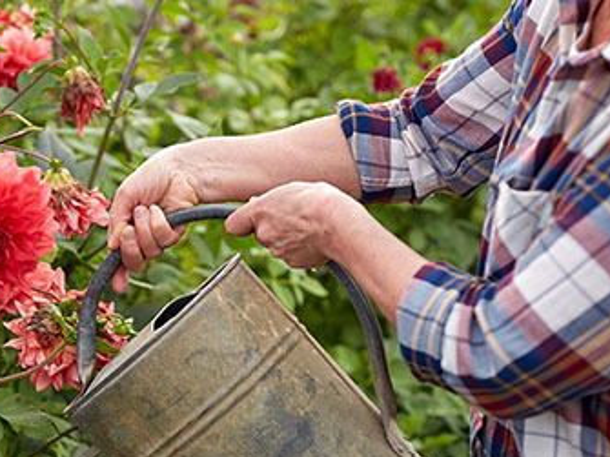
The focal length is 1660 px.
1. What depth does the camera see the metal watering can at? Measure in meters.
The metal watering can sits about 1.30 m away.
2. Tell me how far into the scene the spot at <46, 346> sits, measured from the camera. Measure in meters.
Roughly 1.41 m.
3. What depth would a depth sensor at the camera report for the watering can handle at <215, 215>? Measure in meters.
Looks like 1.35 m.
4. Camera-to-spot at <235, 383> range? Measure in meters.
1.29 m, roughly.
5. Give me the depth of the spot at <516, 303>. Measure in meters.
1.20 m.
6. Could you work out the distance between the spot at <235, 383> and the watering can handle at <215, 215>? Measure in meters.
Roughly 0.15 m in a straight line.
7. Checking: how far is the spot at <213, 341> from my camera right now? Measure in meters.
Somewhere near 1.28 m.
